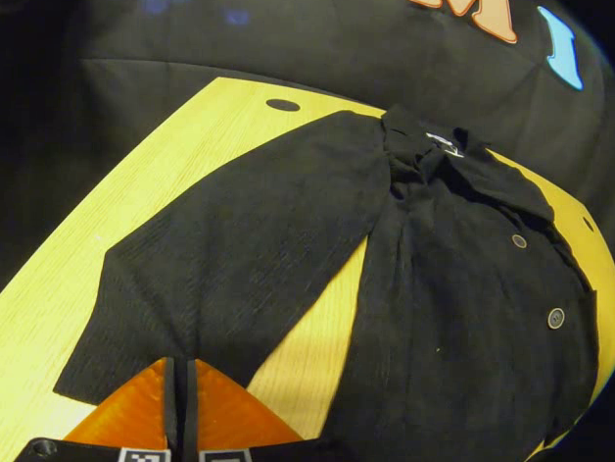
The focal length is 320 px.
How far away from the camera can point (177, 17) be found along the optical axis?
51.7 centimetres

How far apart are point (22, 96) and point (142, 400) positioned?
23.64 inches

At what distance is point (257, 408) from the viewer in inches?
3.69

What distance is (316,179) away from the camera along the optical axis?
27.1 cm

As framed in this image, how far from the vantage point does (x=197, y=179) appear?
0.237 meters

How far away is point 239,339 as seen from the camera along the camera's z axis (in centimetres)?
14.7

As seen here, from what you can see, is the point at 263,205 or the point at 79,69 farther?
the point at 79,69

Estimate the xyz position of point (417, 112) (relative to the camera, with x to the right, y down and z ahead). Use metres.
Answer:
(0.289, -0.303, 0.664)

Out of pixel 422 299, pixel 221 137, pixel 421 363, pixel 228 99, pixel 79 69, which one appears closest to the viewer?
pixel 421 363

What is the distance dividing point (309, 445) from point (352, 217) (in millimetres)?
193

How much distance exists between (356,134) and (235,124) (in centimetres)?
15.0

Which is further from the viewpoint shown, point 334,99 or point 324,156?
point 334,99

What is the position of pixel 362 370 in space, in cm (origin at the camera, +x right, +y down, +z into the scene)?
(3.6, 8.1, 15.1)

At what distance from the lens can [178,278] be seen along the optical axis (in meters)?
0.160

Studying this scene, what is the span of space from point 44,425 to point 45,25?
70.1cm

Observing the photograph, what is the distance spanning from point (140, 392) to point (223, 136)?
288 mm

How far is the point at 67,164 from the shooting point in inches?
21.71

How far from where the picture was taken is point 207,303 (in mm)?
154

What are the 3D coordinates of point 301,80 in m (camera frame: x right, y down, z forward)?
(0.015, -0.385, 0.647)

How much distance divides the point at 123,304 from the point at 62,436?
87 millimetres

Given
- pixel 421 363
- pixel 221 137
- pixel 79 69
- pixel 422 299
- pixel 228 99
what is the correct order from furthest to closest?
pixel 79 69
pixel 228 99
pixel 221 137
pixel 422 299
pixel 421 363

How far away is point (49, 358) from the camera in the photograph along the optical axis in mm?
97
